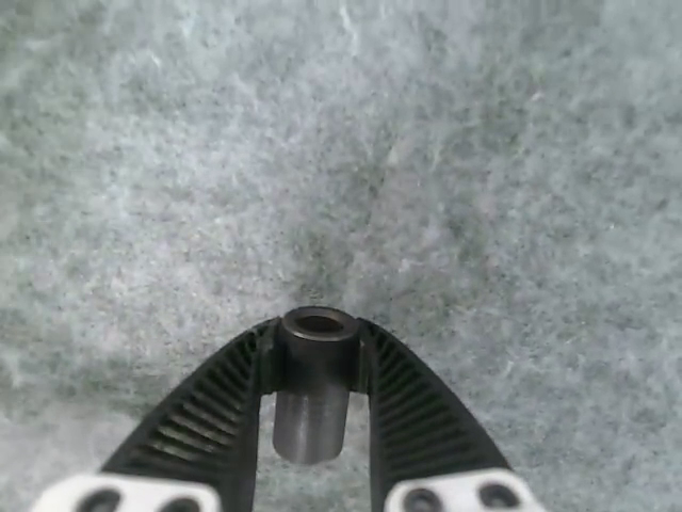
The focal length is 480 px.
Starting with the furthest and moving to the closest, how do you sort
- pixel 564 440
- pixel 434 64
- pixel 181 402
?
pixel 564 440 > pixel 434 64 > pixel 181 402

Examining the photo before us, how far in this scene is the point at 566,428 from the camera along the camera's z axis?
0.469ft

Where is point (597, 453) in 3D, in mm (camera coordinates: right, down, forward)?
(74, 59, 145)

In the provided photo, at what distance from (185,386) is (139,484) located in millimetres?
25

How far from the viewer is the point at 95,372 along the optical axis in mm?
139

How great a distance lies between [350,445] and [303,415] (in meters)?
0.034

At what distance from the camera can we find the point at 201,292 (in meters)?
0.135

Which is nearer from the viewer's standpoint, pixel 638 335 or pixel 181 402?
pixel 181 402

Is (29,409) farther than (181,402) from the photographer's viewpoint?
Yes

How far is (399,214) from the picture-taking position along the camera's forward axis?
0.425 ft

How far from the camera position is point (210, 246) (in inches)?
5.20

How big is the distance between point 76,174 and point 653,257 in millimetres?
158

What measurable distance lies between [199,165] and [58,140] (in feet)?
0.121

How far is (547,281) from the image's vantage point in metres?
0.134

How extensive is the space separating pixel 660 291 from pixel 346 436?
0.099 metres

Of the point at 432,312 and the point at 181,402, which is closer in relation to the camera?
the point at 181,402

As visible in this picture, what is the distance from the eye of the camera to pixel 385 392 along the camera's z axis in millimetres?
100

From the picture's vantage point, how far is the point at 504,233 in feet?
0.430

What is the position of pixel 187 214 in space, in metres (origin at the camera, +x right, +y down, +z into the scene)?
(-0.045, -0.011, 0.130)

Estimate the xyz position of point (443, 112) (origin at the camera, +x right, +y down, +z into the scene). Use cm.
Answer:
(2.4, -3.7, 12.4)

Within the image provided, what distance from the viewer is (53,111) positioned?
124mm

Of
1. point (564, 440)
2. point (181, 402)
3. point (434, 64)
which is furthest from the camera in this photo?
point (564, 440)

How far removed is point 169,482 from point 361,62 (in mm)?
101
